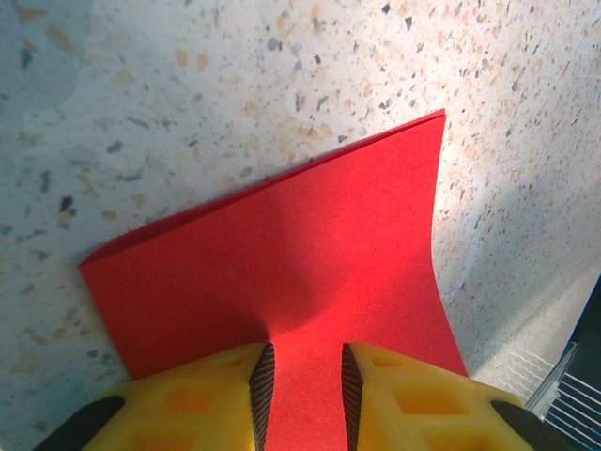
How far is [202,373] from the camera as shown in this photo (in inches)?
2.81

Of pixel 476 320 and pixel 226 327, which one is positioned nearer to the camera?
pixel 226 327

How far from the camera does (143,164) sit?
0.186ft

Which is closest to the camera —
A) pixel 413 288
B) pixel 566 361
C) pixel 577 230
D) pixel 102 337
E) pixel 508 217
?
pixel 102 337

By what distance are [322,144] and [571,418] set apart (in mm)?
774

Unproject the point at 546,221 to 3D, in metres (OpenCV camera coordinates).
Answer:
(0.143, -0.002, 0.211)

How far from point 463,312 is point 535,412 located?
1.633 ft

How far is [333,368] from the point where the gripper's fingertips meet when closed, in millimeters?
25

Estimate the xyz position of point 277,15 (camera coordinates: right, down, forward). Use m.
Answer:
(-0.004, -0.036, 0.062)

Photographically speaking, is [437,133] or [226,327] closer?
[226,327]

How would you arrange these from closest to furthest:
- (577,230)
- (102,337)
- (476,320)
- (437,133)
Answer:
(102,337) < (437,133) < (476,320) < (577,230)

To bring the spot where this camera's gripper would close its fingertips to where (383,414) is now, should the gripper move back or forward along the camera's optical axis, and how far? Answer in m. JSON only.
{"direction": "back", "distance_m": 0.035}

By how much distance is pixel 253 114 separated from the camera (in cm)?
6.6

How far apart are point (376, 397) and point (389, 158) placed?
0.058m

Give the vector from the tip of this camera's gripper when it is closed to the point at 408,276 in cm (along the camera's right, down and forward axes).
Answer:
(3.5, -1.7, 3.1)

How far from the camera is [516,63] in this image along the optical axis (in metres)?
0.120

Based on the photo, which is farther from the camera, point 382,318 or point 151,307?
point 382,318

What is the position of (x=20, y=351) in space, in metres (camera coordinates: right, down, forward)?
(-0.043, 0.019, 0.055)

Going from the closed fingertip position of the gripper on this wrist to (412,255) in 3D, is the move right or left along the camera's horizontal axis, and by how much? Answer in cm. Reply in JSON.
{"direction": "right", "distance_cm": 3.6}

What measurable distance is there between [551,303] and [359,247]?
310mm

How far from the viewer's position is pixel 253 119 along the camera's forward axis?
0.217ft

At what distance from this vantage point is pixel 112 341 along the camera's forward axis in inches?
2.53

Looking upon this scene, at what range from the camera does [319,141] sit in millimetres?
78

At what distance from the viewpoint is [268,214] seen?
0.075 m

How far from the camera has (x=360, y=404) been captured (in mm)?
67

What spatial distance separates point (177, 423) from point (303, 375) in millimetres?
53

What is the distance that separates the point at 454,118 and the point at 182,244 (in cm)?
8.7
